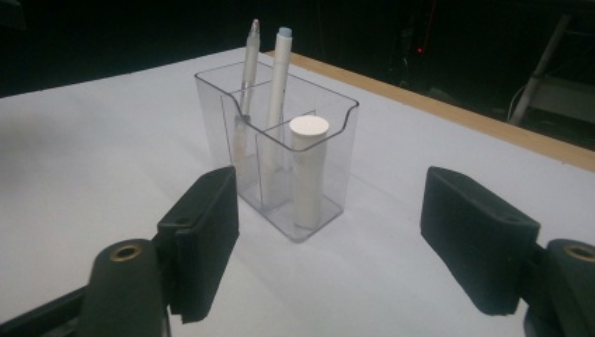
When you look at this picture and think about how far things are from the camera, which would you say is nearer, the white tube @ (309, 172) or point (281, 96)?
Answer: The white tube @ (309, 172)
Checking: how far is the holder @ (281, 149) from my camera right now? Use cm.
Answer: 19.5 centimetres
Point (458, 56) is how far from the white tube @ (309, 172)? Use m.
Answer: 1.876 metres
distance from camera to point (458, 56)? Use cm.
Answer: 172.0 centimetres
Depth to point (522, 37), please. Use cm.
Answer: 138.7 centimetres
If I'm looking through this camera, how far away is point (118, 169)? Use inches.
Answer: 12.3 inches
